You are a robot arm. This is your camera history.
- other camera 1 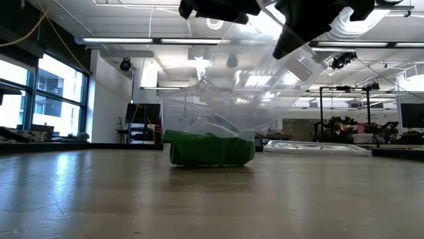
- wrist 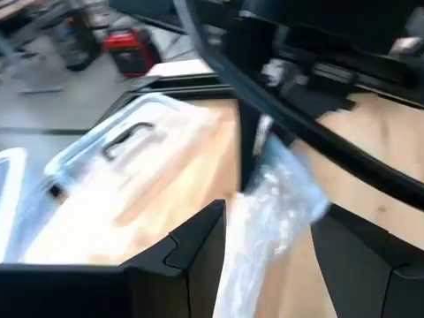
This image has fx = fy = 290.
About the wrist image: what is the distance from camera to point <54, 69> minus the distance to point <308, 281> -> 352 centimeters.
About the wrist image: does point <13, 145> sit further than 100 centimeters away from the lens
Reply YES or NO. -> YES
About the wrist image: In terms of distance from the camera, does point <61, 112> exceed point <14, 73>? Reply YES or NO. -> NO
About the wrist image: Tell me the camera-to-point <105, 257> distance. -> Point <105, 257> sits about 39 centimeters away.
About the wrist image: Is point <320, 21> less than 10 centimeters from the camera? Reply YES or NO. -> YES
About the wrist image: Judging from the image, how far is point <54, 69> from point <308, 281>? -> I'd say 427 centimeters.
